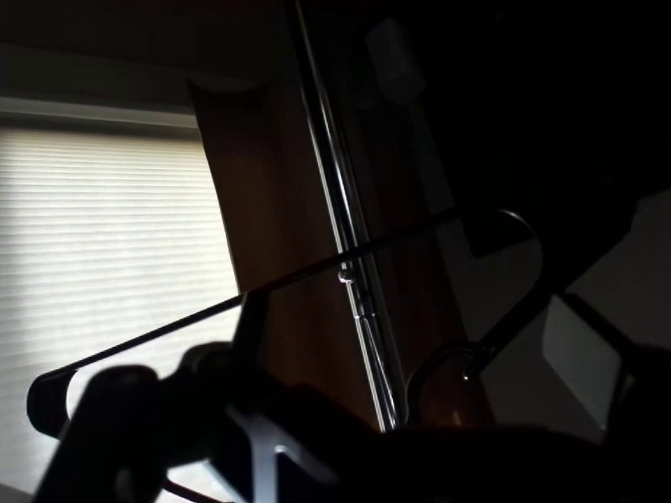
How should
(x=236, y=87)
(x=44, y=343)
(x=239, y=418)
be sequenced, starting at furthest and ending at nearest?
(x=236, y=87) > (x=44, y=343) > (x=239, y=418)

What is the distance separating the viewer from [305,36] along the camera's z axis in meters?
0.402

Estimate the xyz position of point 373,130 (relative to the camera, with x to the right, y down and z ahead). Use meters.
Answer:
(0.109, -0.353, 1.498)

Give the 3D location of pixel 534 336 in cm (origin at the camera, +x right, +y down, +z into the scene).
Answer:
(51.7, 22.2, 136.3)

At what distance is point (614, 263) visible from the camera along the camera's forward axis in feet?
4.343

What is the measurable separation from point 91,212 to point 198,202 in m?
0.241

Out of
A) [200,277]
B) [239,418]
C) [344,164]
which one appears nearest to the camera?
[239,418]

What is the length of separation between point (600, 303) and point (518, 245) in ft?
0.803

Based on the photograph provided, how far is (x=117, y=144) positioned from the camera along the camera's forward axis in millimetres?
1177

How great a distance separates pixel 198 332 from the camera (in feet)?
3.571

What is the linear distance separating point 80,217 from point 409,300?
0.791m

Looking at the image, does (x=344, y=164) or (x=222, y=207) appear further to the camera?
(x=222, y=207)

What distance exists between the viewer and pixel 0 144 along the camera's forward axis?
104.1 cm

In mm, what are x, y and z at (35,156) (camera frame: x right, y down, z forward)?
(-643, -204, 1067)

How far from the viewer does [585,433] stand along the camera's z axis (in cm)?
128.3

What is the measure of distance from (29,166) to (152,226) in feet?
0.906

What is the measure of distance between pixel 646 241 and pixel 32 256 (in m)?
1.378

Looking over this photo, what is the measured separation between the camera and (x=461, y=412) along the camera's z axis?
50.35 inches

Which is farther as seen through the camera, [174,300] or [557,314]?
[174,300]

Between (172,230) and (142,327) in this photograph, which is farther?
(172,230)

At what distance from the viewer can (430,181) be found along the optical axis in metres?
1.493

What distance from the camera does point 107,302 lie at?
1.009 meters

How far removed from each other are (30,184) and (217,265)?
1.379 feet
